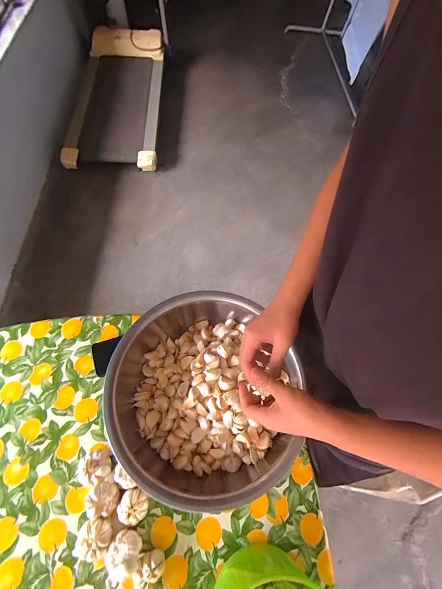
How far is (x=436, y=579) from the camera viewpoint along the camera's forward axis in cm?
101.7

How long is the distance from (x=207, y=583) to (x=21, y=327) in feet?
2.122

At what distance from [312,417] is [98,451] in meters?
0.424

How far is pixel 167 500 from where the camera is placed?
41.8cm

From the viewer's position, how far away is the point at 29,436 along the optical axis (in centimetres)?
54.3

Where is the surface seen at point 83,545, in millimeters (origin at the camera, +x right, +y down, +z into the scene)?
(-238, 433, 457)

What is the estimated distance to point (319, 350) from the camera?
0.444 metres

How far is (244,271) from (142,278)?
572mm

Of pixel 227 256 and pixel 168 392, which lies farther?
pixel 227 256

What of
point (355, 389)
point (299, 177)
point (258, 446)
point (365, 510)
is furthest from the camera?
point (299, 177)

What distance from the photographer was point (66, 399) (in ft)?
1.883

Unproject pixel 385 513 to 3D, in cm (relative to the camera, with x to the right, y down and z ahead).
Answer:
(68.5, 91.6, 110.6)

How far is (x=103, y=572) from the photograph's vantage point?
467mm

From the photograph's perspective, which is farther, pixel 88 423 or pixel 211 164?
pixel 211 164

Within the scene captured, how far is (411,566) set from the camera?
1.032m

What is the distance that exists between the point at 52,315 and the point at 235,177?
150.9 cm

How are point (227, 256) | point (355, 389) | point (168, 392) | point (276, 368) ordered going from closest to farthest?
point (355, 389)
point (276, 368)
point (168, 392)
point (227, 256)

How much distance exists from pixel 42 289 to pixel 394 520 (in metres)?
2.183

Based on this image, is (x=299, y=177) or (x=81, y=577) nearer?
(x=81, y=577)

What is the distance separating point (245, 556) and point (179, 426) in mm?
247

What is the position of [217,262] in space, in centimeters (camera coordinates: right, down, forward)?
(-2.2, -18.8, 156.1)

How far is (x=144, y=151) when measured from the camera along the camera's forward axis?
1630 millimetres

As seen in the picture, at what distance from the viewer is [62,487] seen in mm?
513
